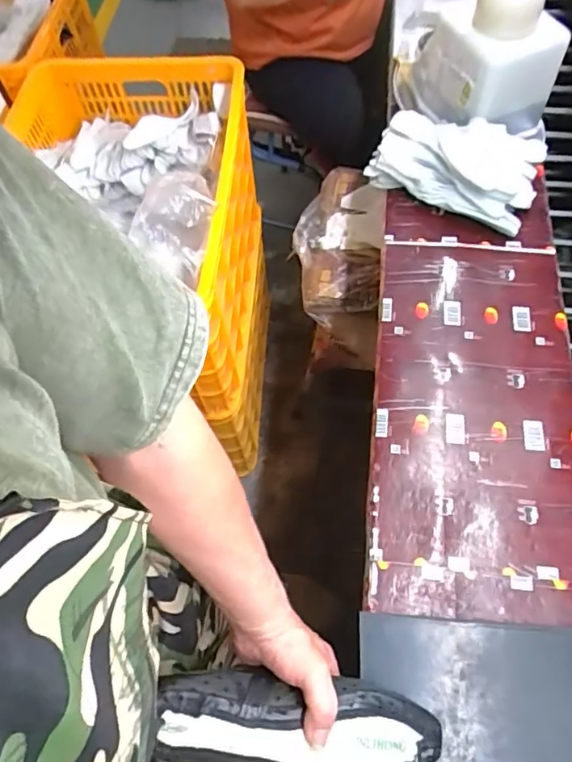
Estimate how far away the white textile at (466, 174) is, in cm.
86.8
